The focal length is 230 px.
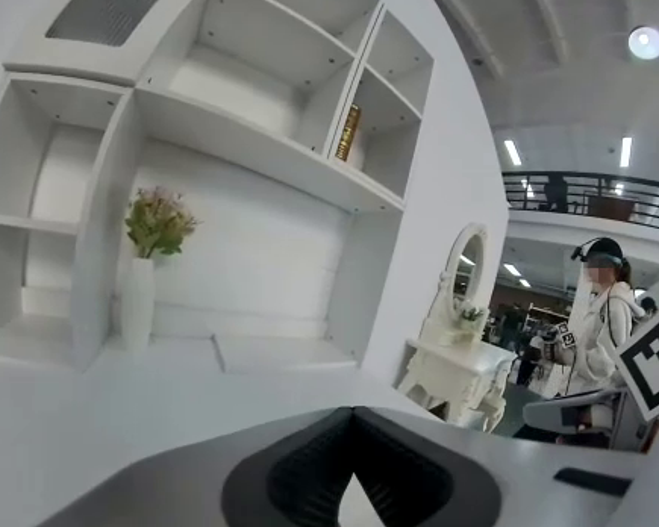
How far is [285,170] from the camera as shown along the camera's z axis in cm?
59.3

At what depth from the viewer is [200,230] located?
23.07 inches

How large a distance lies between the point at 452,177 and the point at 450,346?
100.8 cm

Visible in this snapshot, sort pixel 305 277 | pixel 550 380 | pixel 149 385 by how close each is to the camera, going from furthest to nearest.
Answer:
pixel 550 380 → pixel 305 277 → pixel 149 385

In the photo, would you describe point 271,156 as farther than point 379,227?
No

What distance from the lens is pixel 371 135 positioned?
0.827m

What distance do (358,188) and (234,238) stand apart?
14.45 inches

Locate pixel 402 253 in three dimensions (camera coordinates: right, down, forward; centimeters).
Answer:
(33.7, -5.1, 104.2)

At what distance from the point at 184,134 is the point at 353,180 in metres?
0.411

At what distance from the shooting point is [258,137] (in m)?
0.437

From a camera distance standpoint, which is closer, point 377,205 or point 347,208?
point 377,205

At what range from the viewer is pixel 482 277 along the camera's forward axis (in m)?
1.642

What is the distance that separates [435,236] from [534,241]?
3.120 meters

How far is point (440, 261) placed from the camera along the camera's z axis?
1.258 m

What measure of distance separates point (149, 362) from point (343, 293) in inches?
23.66

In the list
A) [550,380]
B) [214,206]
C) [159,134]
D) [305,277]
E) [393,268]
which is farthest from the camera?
[550,380]

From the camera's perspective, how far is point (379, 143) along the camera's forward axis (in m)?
0.791

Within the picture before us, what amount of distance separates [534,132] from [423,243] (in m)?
4.807

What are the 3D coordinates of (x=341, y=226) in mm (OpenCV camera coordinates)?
(43, -136, 836)

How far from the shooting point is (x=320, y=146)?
1.684 feet

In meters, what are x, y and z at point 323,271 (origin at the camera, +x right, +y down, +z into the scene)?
(-0.022, 0.029, 0.819)

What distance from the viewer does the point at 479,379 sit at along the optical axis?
0.867m

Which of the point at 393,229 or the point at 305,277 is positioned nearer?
the point at 393,229
